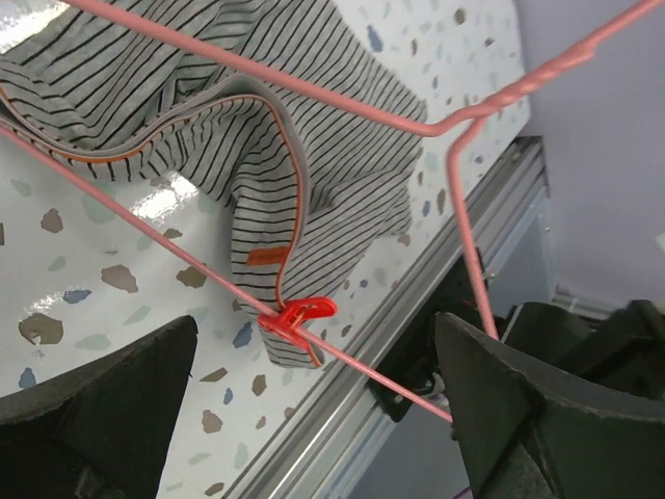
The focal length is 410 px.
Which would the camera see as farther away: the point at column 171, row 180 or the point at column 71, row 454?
point at column 171, row 180
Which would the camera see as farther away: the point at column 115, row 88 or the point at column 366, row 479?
point at column 366, row 479
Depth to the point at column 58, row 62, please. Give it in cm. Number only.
17.8
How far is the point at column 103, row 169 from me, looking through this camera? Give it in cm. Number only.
17.7
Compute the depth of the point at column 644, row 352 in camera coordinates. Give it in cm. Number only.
19.7
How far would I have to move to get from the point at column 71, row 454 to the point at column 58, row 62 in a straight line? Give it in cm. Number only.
17.6
